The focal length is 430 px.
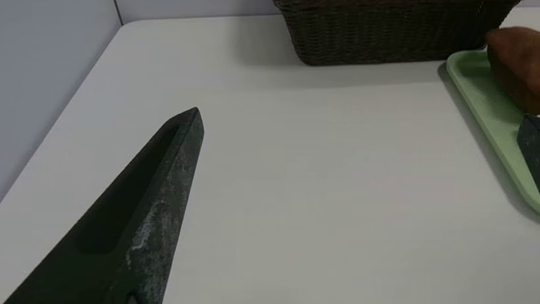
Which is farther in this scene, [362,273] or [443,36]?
[443,36]

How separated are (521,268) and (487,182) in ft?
0.278

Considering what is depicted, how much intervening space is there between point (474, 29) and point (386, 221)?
27.7 centimetres

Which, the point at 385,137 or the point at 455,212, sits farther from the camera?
the point at 385,137

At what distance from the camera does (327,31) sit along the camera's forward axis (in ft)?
1.519

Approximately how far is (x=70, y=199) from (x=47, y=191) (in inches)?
1.04

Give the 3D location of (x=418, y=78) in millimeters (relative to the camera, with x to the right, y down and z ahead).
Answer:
(173, -86, 476)

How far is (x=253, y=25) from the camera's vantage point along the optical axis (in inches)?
24.34

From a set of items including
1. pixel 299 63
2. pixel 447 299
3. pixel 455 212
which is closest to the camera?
pixel 447 299

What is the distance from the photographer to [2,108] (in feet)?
1.311

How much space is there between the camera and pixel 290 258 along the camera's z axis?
12.23 inches

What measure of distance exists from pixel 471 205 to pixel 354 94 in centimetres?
18.5

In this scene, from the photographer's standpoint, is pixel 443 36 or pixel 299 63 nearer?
pixel 443 36

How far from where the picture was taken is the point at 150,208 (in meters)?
0.085

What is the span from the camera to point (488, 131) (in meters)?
0.370

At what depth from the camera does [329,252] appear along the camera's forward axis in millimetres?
310

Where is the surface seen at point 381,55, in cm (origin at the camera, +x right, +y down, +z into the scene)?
(13.5, -11.6, 49.4)

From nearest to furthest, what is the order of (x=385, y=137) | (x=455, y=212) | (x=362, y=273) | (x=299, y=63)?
(x=362, y=273) < (x=455, y=212) < (x=385, y=137) < (x=299, y=63)

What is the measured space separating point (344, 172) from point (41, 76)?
0.324m

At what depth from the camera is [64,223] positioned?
1.184ft

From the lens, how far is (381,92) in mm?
459

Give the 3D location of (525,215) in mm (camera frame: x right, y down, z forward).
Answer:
(202, 51, 313)

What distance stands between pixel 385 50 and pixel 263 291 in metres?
0.322
